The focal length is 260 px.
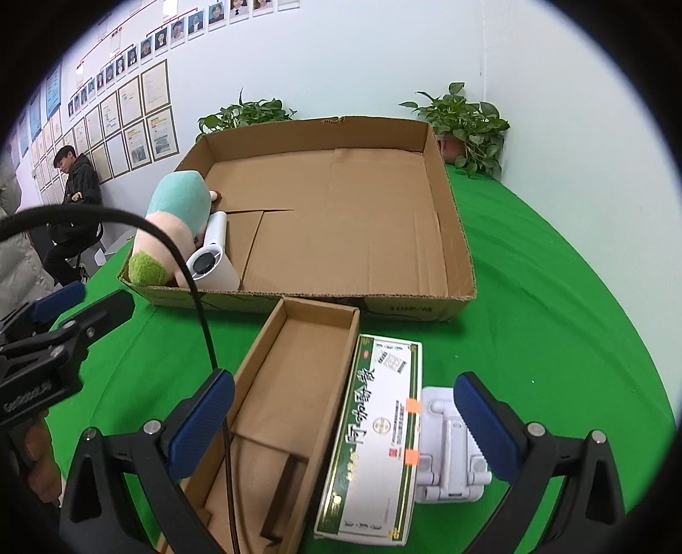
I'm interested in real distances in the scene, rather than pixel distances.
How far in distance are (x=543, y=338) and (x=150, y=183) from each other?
7.264 ft

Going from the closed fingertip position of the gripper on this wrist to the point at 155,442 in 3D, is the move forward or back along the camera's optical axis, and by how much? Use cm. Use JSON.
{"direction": "back", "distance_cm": 7.6}

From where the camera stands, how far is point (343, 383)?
19.8cm

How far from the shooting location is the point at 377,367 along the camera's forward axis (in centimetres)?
21.9

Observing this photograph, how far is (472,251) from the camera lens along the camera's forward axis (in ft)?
1.378

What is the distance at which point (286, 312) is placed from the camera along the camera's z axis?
0.261 m

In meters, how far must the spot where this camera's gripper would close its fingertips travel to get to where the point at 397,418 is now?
0.092

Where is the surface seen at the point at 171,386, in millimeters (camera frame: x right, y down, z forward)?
(-195, 109, 240)

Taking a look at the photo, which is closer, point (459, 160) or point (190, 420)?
point (190, 420)

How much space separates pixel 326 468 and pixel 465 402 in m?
0.122

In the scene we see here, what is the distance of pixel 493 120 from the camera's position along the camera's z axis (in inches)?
29.16

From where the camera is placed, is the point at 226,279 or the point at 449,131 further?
the point at 449,131

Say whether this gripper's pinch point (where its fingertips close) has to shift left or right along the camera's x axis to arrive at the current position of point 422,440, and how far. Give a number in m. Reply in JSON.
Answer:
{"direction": "right", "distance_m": 0.066}

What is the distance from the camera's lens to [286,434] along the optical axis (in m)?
0.178

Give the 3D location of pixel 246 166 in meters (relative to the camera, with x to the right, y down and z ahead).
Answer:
(-0.195, -0.257, 0.467)

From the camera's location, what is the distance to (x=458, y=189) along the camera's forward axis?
0.700m

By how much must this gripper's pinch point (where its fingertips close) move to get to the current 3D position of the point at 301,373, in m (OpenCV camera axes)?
(-0.036, 0.036, 0.091)

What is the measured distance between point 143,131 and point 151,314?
5.817 feet

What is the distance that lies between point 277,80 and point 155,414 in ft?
4.734

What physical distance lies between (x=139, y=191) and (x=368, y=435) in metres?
2.234

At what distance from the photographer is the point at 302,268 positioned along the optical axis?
0.344 meters

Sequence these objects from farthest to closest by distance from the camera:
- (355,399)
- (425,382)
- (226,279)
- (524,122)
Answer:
(524,122) → (226,279) → (425,382) → (355,399)

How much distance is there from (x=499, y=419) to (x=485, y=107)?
122.6 centimetres

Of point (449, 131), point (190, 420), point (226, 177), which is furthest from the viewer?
point (449, 131)

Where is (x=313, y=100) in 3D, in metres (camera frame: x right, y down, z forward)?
(-0.141, -0.958, 1.048)

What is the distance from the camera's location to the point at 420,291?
315 millimetres

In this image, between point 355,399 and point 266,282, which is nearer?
point 355,399
